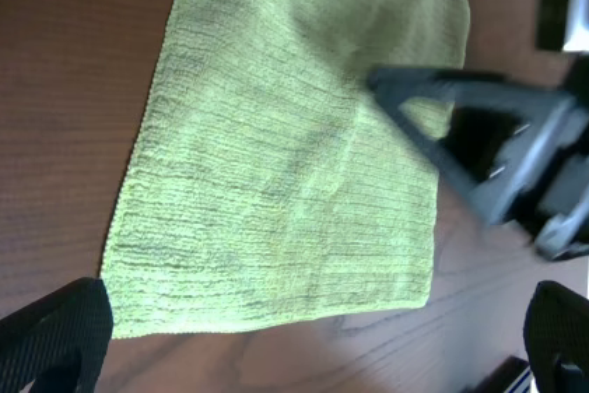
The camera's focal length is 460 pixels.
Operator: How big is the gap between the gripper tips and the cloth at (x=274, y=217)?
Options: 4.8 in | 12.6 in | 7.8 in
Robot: 7.8 in
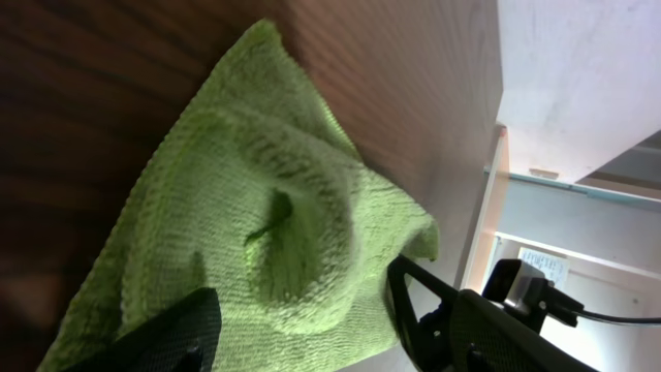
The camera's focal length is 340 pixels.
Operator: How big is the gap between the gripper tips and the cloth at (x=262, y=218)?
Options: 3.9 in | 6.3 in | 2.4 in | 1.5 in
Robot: 1.5 in
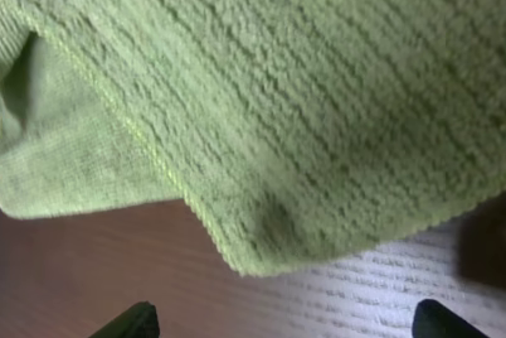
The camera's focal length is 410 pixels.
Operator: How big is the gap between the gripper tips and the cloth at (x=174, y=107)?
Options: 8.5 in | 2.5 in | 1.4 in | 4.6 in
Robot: 2.5 in
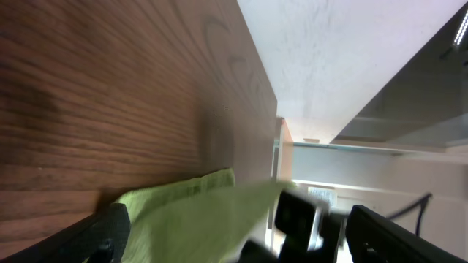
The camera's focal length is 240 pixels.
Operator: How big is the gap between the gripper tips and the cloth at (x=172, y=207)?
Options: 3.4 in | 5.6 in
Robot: 5.6 in
